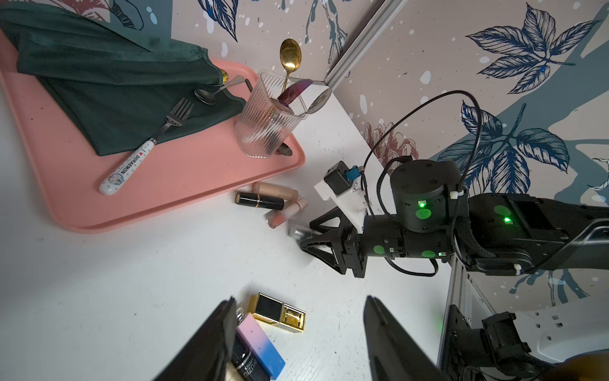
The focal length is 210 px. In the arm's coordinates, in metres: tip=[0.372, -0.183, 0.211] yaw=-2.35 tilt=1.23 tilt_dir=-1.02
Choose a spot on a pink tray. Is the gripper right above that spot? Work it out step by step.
Pink tray: pixel (195, 167)
Where the gripper would land: (193, 345)
Offset right in the image ≈ -0.059 m
Offset up in the image ≈ 0.199 m
Image right, in the arm's axes = (cos(yaw), sin(yaw)) = (cos(-2.35), sin(-2.35)) = (-0.703, -0.711)
Image up, in the arm's axes = (-sin(yaw), cos(yaw)) = (0.711, -0.703)
Move = offset right × image right + offset up × image up = -0.059 × (-0.703, -0.711) + 0.199 × (0.711, -0.703) = (0.183, -0.098) m
New position = tip + move = (0.372, -0.183) + (0.183, -0.098) = (0.555, -0.281) m
Length of the move = √(0.183² + (-0.098)²) = 0.208 m
Lined up (within 0.02 m)? 0.208 ≥ 0.02, so no
